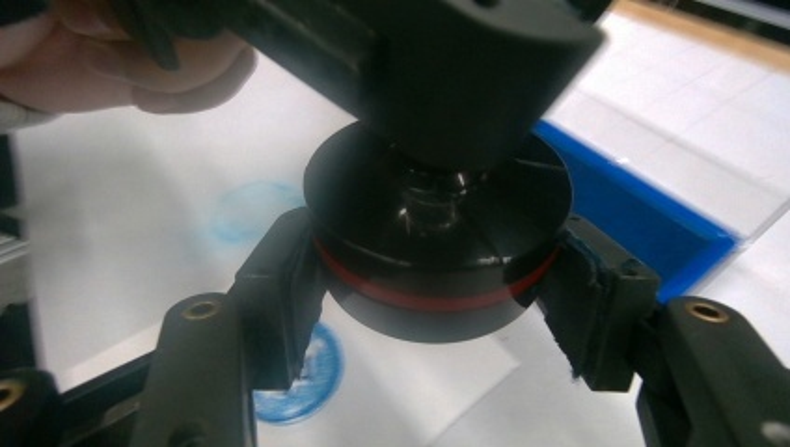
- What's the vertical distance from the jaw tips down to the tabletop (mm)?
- The tips are 70 mm up.
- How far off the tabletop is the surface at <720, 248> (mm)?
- Its height is 16 mm.
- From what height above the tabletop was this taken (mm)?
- It's 158 mm up.
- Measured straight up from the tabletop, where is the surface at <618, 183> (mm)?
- Its height is 16 mm.
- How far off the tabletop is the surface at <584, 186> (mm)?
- Its height is 15 mm.
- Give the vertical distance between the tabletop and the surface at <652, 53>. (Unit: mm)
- It's 0 mm up.
